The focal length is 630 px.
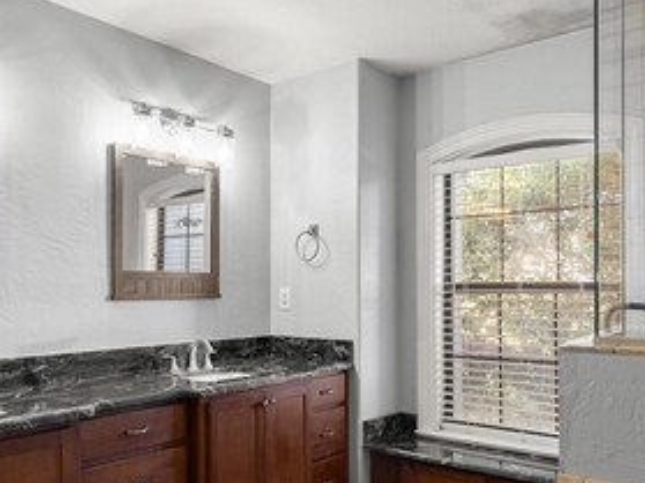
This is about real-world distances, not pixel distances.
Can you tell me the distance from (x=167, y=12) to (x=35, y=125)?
32.6 inches

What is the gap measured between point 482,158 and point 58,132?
232 centimetres

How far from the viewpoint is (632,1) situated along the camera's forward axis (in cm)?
223

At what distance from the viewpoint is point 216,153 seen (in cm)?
366

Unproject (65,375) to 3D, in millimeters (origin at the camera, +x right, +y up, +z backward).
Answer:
(-1191, -622, -2769)

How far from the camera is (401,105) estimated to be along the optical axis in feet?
13.3

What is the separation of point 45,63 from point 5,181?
1.94ft

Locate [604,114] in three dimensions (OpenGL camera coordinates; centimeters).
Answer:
(86, 38, -202)

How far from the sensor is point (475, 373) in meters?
3.71

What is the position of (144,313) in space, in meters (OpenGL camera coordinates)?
(-0.94, -0.38, -3.19)

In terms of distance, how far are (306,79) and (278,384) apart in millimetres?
1919

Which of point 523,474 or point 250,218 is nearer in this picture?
point 523,474

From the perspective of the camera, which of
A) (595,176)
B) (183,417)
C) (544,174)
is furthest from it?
(544,174)

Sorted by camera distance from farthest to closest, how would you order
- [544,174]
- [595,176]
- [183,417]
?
1. [544,174]
2. [183,417]
3. [595,176]

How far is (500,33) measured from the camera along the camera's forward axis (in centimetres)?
345

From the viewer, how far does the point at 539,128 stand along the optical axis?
11.4 ft

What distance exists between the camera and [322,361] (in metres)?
3.61

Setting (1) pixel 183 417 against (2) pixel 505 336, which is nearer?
(1) pixel 183 417

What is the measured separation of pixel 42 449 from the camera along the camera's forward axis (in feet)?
6.73

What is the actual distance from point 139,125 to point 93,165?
368 millimetres

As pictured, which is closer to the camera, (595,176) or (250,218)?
(595,176)

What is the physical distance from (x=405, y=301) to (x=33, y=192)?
2.27 meters

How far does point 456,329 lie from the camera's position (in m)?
3.79
